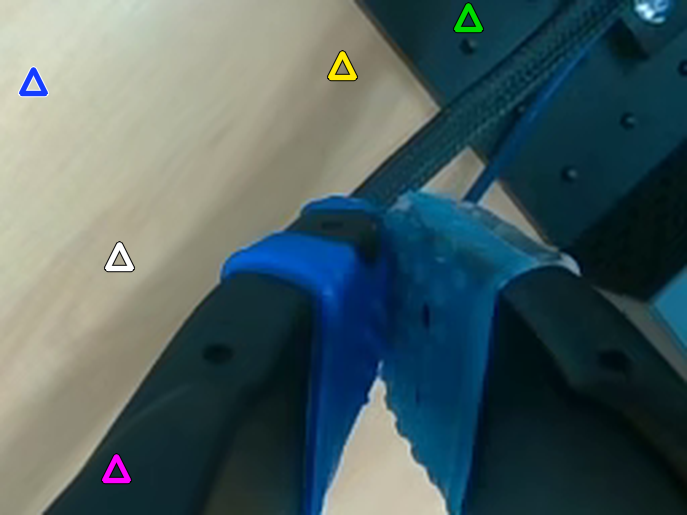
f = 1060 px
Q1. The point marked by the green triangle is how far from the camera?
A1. About 37.2 cm.

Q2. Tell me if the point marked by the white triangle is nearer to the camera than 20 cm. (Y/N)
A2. N.

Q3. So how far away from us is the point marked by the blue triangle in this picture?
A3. About 34.6 cm.

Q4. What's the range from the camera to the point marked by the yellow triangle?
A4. About 37.2 cm.

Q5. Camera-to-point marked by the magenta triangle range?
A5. About 7.8 cm.

